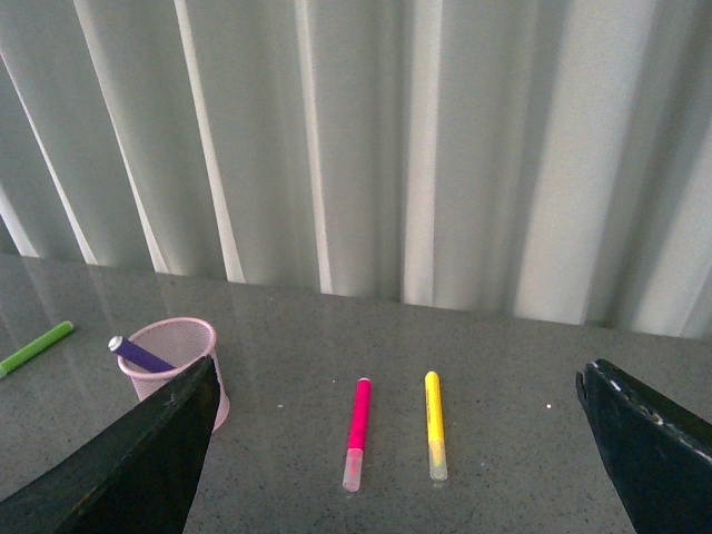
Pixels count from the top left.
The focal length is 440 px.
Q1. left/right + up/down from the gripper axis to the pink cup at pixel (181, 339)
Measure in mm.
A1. Shift 198mm left and 234mm down.

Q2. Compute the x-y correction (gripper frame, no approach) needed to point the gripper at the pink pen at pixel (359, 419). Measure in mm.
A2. Move the gripper 5mm left and 289mm down.

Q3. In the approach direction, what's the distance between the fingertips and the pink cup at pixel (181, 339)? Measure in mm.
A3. It's 302mm.

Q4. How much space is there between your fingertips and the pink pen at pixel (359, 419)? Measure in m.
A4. Close to 0.377m.

